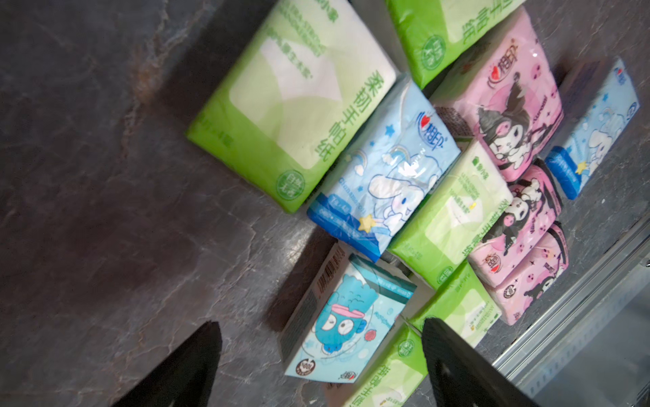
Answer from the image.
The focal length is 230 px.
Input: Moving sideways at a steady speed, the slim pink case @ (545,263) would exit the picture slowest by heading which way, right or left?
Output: left
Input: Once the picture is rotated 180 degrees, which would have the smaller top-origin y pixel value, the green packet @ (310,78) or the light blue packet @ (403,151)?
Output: the light blue packet
